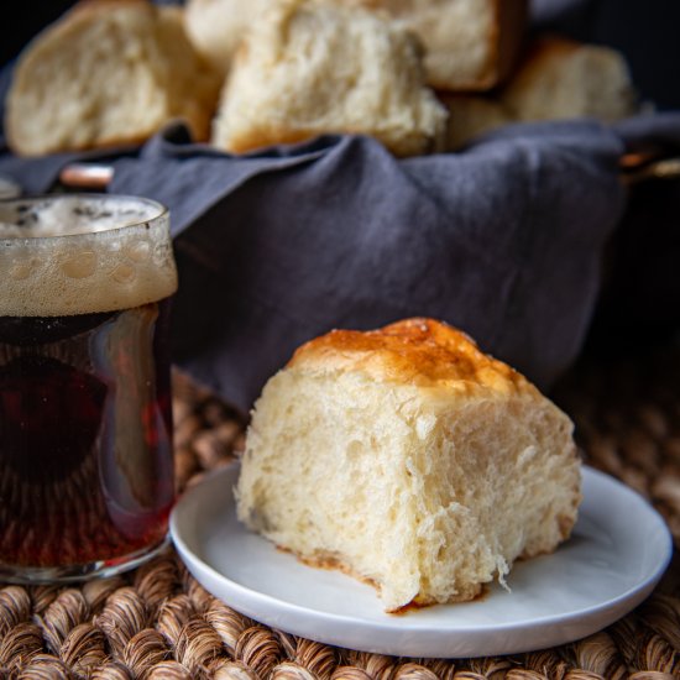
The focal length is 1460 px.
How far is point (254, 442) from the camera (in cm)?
48.6
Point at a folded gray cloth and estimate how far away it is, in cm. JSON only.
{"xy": [381, 245], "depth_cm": 54.6}
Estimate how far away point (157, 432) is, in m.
0.489
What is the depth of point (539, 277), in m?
0.572
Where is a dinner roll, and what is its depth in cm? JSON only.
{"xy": [407, 463], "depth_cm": 43.3}
